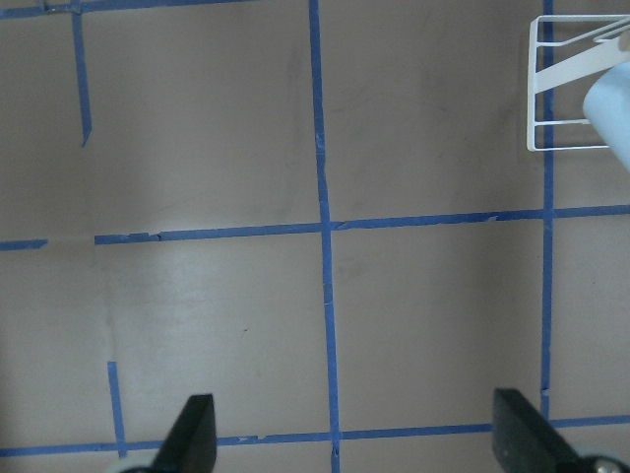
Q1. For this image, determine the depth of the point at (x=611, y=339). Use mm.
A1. 503 mm

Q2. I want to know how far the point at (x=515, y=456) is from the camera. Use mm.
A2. 129 mm

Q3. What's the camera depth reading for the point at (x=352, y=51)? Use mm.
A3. 468 mm

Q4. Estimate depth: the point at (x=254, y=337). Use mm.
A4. 507 mm

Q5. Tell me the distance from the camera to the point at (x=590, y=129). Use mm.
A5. 474 mm

